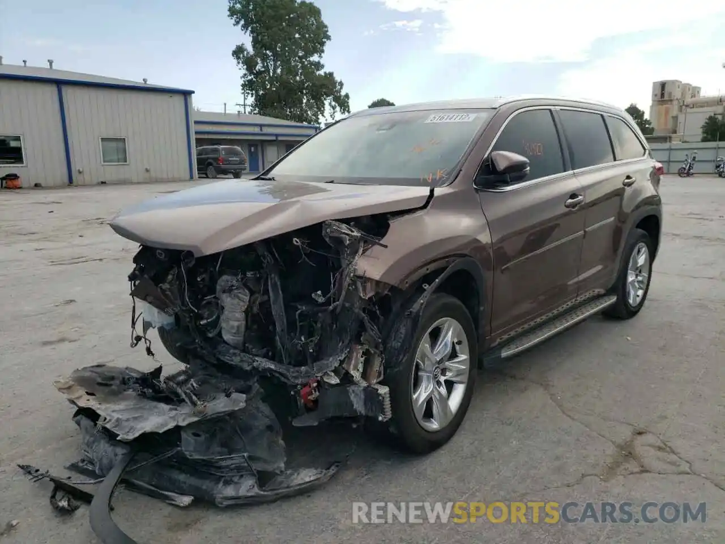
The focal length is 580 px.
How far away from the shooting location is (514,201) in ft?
12.3

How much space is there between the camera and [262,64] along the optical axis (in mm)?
53031

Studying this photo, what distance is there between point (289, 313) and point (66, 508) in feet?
4.46

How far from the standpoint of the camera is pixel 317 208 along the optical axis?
2.84m

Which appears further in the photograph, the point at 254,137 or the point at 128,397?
the point at 254,137

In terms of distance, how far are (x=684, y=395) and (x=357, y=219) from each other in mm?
2659

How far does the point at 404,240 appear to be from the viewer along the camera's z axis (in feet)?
9.80

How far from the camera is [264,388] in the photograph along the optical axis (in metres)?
3.16

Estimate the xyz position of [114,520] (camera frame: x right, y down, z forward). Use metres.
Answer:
(-1.12, 1.12, 2.62)

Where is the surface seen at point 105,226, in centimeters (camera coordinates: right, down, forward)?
(-542, -96, 1218)

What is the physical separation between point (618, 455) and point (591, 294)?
1.80 meters

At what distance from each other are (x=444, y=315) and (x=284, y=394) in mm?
985

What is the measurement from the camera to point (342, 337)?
2834mm

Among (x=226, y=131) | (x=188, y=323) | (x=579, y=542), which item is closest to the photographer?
(x=579, y=542)

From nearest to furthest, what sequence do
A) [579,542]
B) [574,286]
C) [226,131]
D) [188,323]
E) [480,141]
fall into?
[579,542] < [188,323] < [480,141] < [574,286] < [226,131]

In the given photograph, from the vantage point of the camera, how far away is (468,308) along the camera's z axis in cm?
353

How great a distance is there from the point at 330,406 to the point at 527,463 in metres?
1.14

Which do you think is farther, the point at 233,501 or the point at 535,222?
the point at 535,222

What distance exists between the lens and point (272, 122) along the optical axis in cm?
4078

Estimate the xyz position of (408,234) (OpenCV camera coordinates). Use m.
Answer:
(0.24, -0.20, 3.03)

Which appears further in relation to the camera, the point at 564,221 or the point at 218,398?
the point at 564,221

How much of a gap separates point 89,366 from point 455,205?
2.42 m

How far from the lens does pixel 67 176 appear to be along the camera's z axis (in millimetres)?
24781
